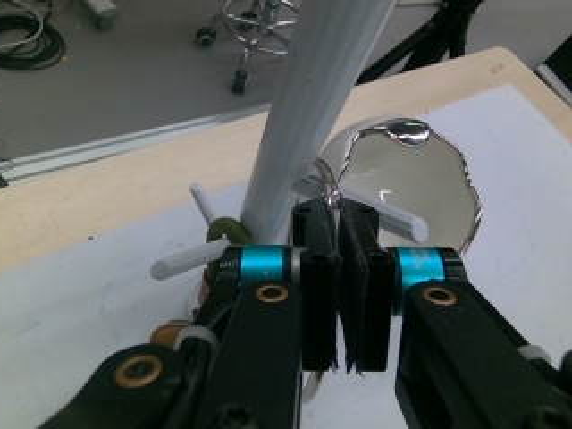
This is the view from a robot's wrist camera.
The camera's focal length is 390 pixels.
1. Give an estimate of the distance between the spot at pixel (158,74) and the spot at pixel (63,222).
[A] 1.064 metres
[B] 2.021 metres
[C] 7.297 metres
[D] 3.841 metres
[A]
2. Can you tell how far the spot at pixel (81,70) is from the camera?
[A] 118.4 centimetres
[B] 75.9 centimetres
[A]
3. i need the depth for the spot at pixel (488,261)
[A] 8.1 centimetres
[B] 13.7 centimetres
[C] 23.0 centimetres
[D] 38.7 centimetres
[D]
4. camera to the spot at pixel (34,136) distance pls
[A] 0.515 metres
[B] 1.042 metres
[B]
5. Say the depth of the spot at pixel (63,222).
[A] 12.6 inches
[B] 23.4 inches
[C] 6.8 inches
[A]
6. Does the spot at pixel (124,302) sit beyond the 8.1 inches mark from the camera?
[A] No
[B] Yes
[B]
